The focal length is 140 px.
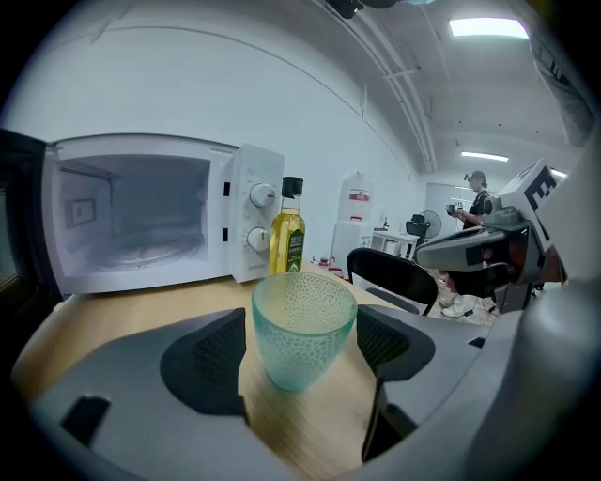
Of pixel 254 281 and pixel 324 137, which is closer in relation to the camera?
pixel 254 281

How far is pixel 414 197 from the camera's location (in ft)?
11.527

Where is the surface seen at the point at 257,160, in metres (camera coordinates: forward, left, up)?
(0.206, 0.070, 0.128)

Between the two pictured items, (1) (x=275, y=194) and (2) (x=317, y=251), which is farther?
(2) (x=317, y=251)

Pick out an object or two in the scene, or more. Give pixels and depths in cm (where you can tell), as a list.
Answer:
- pale green dimpled glass cup [302, 328]
- white microwave [141, 216]
- yellow oil bottle [286, 239]: 20.6 cm

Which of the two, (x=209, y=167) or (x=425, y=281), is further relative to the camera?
(x=425, y=281)

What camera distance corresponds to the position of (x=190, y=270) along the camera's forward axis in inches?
7.97

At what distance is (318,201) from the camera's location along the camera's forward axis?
47.88 inches

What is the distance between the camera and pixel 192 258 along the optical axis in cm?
20.2

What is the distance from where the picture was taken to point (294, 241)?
214mm

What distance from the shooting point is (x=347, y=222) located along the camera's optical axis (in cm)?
132.9

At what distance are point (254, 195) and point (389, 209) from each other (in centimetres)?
268.6

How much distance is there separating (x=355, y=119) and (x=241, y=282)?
1.936 meters

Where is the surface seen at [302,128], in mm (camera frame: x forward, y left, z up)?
(942, -10, 869)

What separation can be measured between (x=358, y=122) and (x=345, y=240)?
1.410 metres

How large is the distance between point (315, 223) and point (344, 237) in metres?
0.327

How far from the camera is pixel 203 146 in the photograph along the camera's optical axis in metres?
0.169

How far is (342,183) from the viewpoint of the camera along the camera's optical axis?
135.7 cm
